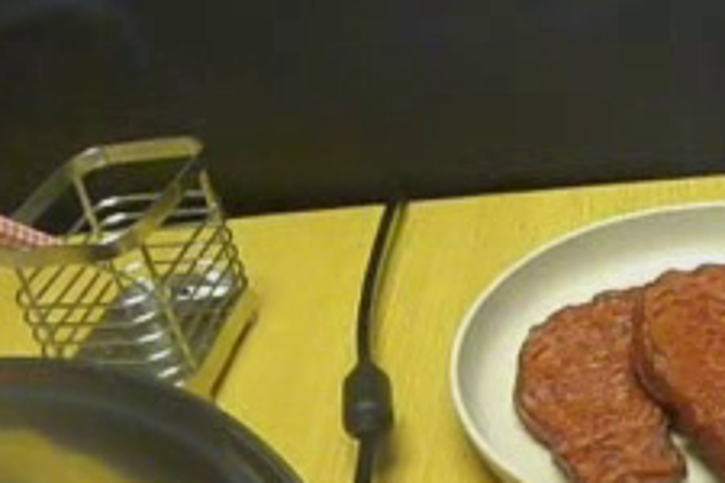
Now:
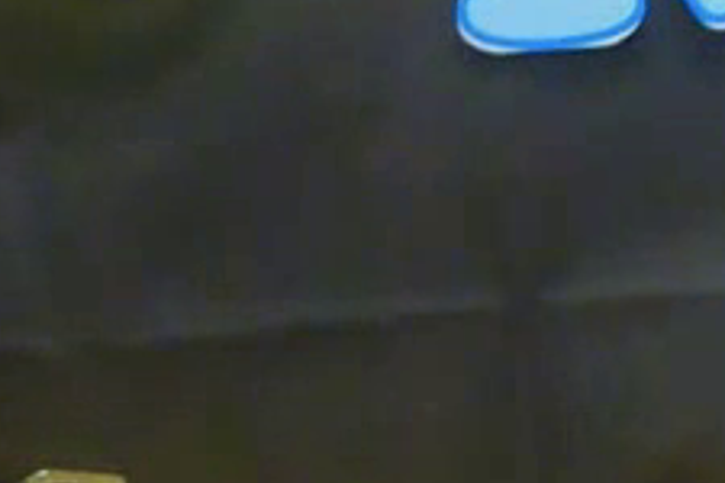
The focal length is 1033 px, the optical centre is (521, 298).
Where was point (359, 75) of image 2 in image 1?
out of view
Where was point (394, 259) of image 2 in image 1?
out of view
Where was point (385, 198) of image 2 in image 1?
out of view
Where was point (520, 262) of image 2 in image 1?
out of view
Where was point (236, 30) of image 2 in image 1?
out of view
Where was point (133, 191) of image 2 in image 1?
out of view
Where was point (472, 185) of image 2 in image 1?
out of view
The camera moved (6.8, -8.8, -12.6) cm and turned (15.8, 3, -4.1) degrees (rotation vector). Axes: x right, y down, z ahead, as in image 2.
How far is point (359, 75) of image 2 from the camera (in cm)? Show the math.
Match in image 1: out of view, so can't triangulate
Depth ~ 62.4 cm
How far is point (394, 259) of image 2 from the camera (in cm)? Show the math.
Match in image 1: out of view, so can't triangulate
Depth ~ 65.7 cm
